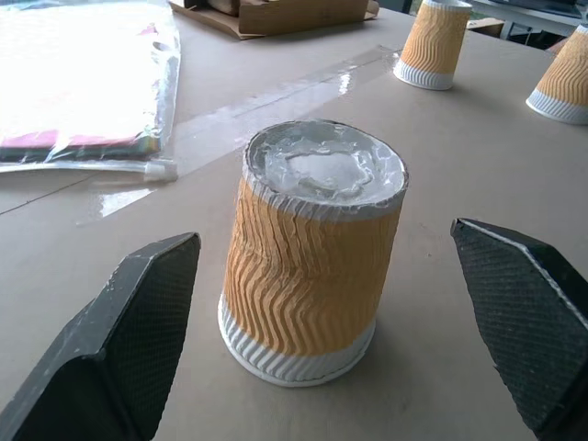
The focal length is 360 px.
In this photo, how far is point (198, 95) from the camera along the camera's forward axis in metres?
0.308

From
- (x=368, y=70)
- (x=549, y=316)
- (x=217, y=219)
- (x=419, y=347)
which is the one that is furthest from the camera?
(x=368, y=70)

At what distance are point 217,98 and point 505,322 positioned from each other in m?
0.286

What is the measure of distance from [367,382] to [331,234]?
0.228ft

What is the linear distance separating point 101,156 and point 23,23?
0.232 meters

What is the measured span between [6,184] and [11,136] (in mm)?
28

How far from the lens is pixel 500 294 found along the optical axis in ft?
0.256

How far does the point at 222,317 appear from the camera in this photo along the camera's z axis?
0.149m

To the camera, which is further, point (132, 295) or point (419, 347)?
point (419, 347)

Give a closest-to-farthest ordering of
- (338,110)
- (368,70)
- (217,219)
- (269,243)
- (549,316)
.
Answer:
(549,316), (269,243), (217,219), (338,110), (368,70)

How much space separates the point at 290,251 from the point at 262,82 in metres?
0.277

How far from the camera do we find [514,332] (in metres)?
0.073

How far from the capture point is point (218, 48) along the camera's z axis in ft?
1.319

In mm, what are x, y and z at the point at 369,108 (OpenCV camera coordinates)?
(69, -106, 335)

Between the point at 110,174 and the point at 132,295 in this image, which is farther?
the point at 110,174

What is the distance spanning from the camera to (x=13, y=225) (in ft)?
0.568

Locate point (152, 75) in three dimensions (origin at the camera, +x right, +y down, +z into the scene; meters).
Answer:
(-0.112, -0.117, 0.284)

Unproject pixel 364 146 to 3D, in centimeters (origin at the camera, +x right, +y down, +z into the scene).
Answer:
(2.4, -2.7, 12.6)

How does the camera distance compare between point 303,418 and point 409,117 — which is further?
point 409,117

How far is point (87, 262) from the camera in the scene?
0.534ft

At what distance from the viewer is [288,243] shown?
0.357 ft

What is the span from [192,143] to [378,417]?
0.199m

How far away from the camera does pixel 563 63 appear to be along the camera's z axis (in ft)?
1.176
